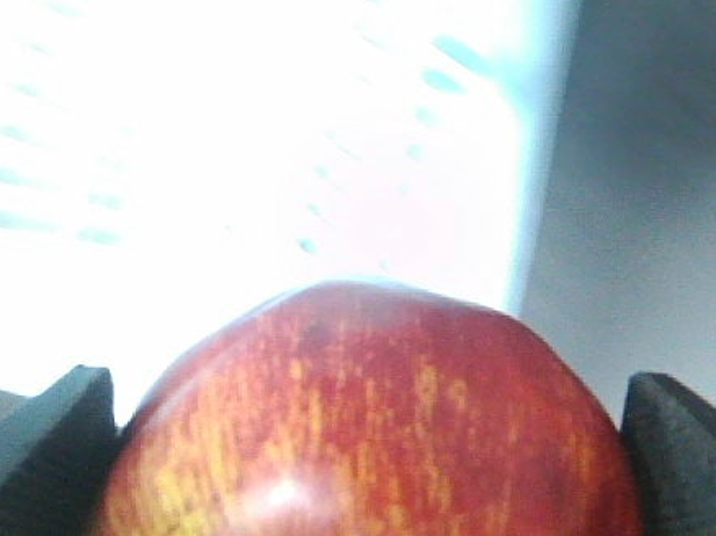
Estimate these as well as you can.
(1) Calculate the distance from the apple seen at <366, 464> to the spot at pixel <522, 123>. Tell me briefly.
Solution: Approximately 19cm.
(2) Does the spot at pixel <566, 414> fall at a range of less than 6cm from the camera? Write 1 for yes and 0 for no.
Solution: 0
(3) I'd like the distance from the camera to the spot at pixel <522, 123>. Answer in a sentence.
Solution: It's about 25cm away.
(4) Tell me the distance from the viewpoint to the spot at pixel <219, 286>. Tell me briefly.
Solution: Approximately 26cm.
